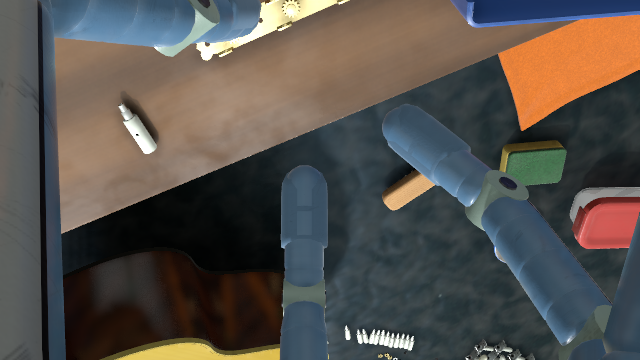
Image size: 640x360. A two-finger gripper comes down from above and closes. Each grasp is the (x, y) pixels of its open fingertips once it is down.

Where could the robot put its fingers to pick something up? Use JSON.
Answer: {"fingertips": [[115, 134], [159, 115]]}

